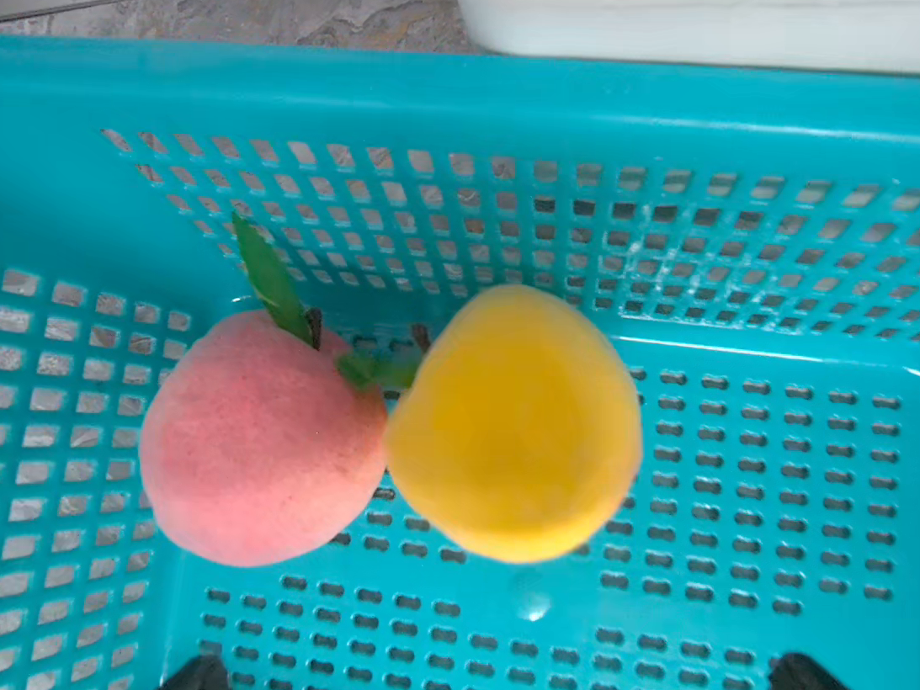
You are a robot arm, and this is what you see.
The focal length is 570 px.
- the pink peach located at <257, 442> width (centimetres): 6
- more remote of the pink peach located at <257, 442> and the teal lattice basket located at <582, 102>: pink peach
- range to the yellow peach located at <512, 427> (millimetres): 138
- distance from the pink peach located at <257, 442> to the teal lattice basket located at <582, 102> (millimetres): 116
